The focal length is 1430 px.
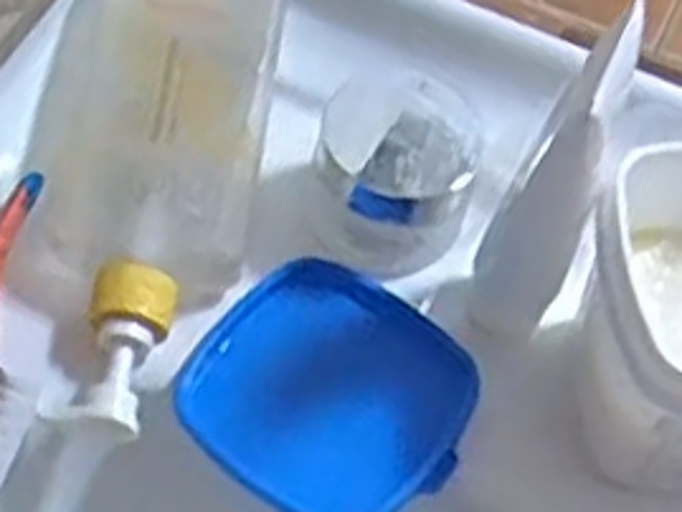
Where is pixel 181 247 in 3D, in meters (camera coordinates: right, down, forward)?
(-0.058, -0.003, 0.520)

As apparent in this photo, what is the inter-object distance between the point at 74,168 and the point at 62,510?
0.433ft

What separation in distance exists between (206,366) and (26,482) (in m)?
0.090

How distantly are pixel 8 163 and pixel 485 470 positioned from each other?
215mm

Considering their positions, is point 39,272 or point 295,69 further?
point 295,69

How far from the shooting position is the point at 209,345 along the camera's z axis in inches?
20.45

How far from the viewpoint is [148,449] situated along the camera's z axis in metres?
0.545

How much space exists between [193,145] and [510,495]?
173 millimetres

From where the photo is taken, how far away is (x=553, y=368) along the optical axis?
1.801ft

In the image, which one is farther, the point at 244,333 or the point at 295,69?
the point at 295,69

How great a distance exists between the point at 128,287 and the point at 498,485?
5.98 inches

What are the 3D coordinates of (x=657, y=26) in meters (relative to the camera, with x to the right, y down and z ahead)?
(0.389, -0.284, 1.824)

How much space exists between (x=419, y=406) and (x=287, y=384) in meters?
0.048

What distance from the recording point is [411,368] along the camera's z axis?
524mm

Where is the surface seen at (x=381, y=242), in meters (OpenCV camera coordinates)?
(0.015, -0.005, 0.544)

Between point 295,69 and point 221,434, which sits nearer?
point 221,434

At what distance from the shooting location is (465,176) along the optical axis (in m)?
0.557

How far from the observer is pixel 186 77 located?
1.814 feet

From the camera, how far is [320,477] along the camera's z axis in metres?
0.508

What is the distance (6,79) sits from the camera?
1.883 feet

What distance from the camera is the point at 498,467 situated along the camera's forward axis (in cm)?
53.1
